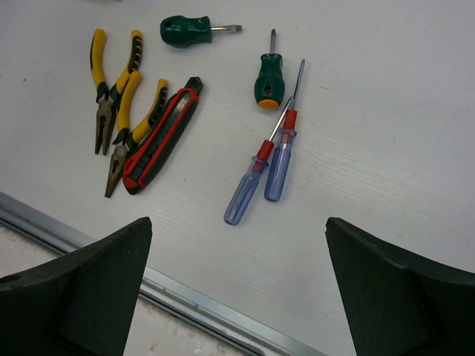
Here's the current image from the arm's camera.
Would the blue-handled screwdriver seen at (280,159) have to shift right in the image to move horizontally toward the green screwdriver seen at (180,31)?
Answer: no
If I drag the pliers seen at (107,99) straight away from the blue-handled screwdriver seen at (280,159), which way does it move in the image, left or right?
Answer: left
After a horizontal flip of this frame, like a selfie preview, where would the pliers seen at (107,99) appear: right or left?
Answer: right
If the photo is revealed on screen with an upward wipe, which of the blue-handled screwdriver seen at (280,159) or the pliers seen at (107,99) shows up first?
Answer: the blue-handled screwdriver
With y measured upward from the image's bottom edge, is the y of the blue-handled screwdriver seen at (280,159) less than the y of the green screwdriver seen at (180,31)?
Answer: yes
If the gripper's shell got scuffed by the green screwdriver seen at (180,31), which side, right or left in the camera's view, would the scuff most likely be on?
Answer: left
